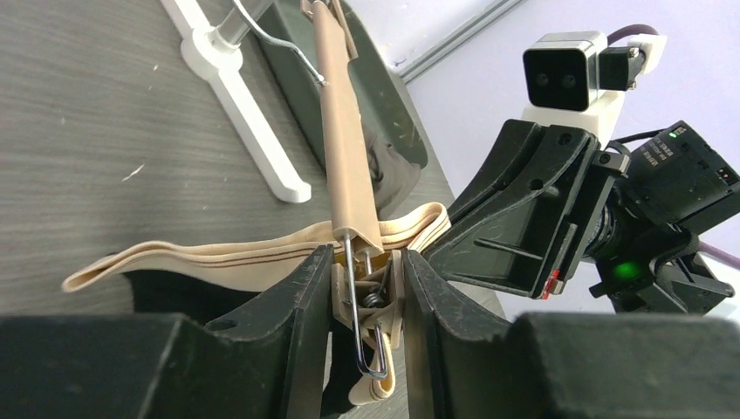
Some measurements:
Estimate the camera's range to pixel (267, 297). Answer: 9.2 cm
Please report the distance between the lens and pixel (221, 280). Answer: 17.8 cm
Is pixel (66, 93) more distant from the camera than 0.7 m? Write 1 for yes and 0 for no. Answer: 0
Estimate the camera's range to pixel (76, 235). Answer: 24.7 cm
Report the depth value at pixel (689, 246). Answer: 26.0 cm
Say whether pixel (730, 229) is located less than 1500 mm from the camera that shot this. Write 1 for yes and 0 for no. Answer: 1
